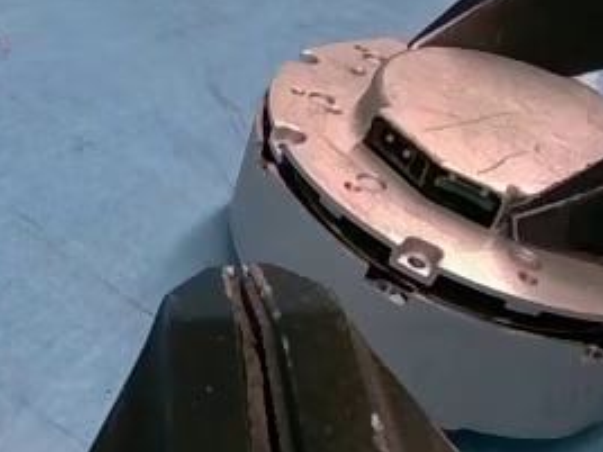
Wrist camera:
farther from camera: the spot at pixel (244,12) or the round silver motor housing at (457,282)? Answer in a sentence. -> The spot at pixel (244,12) lies farther out.
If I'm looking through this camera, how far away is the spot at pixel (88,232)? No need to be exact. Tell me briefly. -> Estimated at 178 millimetres.
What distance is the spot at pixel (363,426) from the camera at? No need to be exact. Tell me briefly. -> Approximately 71 millimetres.
